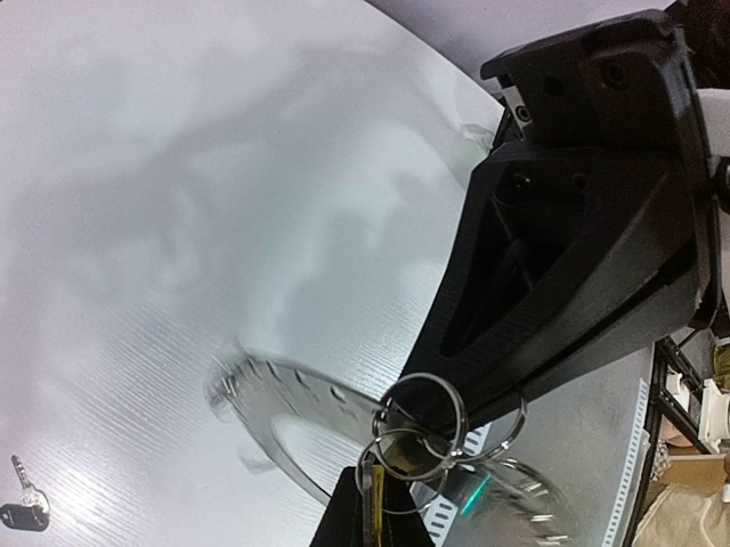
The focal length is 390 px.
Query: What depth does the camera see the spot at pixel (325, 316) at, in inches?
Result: 14.2 in
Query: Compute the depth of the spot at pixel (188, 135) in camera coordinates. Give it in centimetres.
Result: 35.2 cm
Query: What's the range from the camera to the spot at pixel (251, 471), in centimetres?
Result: 29.4 cm
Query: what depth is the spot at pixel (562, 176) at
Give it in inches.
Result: 3.5 in
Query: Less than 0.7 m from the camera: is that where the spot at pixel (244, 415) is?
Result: Yes
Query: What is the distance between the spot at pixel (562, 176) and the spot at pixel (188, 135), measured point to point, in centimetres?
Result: 36.3 cm
